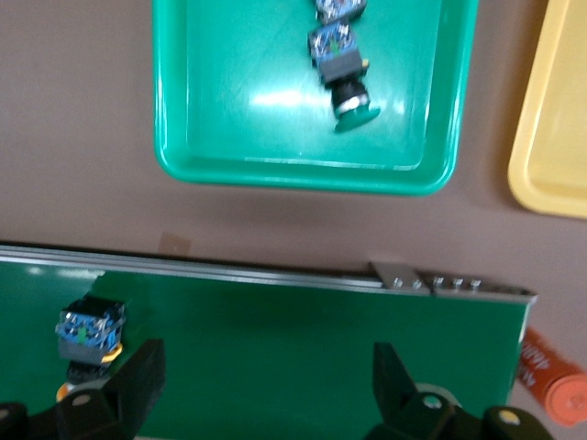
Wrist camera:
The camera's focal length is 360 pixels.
Which is the far one, pixel (x=548, y=153) or the yellow-capped button at (x=90, y=335)? Pixel (x=548, y=153).
What's the depth of pixel (x=10, y=280) in this frame (cm)? 27.6cm.
How much larger is the depth of pixel (x=338, y=267) than that of pixel (x=342, y=352) (cm)? 6.1cm.
How far off is the yellow tray at (x=550, y=120) from whoever took this picture (cm)? 30.0cm.
Distance of the yellow-capped button at (x=90, y=335) relative to the yellow tray at (x=550, y=120) (cm)? 40.8cm.
Judge whether pixel (x=104, y=20) lies more than 43cm away from the camera. (Y/N) N.
